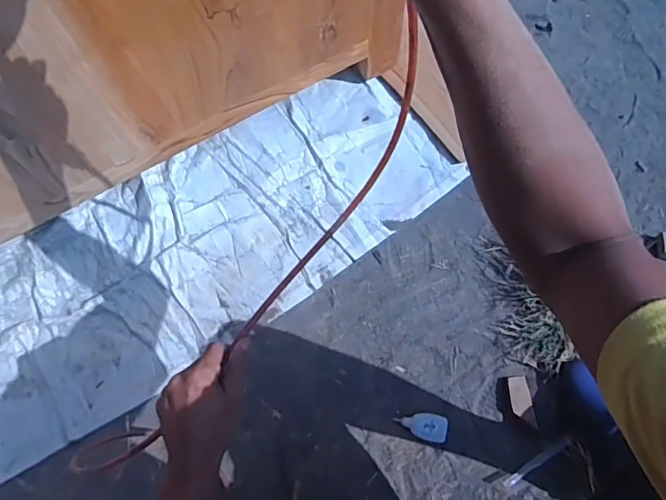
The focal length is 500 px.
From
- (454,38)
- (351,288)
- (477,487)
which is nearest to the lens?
(454,38)

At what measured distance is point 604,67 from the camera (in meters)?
1.092

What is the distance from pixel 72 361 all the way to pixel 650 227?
1.118m

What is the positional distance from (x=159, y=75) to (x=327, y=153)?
14.73 inches

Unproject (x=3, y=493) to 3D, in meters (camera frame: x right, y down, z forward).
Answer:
(-0.543, 0.402, 0.860)

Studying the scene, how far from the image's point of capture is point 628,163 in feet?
3.326

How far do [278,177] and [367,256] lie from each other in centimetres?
24.6

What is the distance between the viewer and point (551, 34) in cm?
112.7

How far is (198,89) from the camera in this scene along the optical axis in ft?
2.791

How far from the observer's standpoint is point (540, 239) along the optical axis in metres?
0.364

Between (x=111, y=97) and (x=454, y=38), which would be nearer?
(x=454, y=38)

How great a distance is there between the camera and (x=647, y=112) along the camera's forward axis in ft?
3.437

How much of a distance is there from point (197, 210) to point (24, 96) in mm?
375

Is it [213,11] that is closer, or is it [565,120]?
[565,120]

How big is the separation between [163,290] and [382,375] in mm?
437

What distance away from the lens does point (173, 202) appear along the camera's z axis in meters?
1.020

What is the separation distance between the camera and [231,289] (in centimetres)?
96.3

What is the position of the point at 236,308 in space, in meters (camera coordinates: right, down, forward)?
(-0.179, 0.111, 0.952)

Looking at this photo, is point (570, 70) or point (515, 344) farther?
point (570, 70)

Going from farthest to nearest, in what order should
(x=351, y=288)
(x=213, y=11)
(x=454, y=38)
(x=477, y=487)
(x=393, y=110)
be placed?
(x=393, y=110)
(x=351, y=288)
(x=477, y=487)
(x=213, y=11)
(x=454, y=38)

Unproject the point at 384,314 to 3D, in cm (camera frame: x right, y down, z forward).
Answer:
(9.7, 12.1, 93.6)

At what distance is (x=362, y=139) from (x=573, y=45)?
541 millimetres

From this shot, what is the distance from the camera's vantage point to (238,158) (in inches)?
41.57
